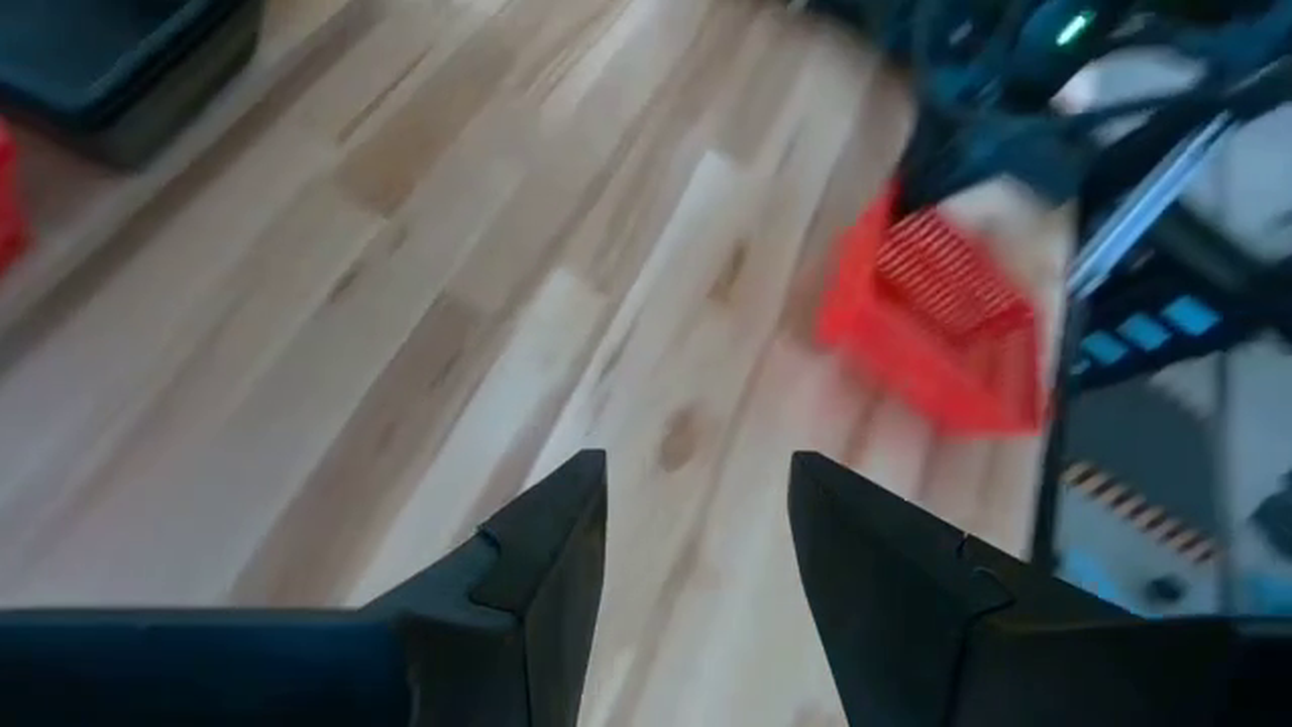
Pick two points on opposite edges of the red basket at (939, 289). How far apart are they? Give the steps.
Real span ≈ 11.1 cm
Edges: (896, 392), (992, 259)
Span in the image = √((992 − 896)² + (392 − 259)²) = 164 px
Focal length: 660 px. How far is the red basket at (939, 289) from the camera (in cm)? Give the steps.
Depth = focal length × real span ÷ span in the image = 660 × 11.1 ÷ 164 = 44.7 cm
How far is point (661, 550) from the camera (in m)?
0.35
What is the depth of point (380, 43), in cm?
38.6
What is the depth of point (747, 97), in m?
0.48
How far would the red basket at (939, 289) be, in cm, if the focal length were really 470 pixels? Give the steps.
Depth = focal length × real span ÷ span in the image = 470 × 11.1 ÷ 164 = 31.8 cm
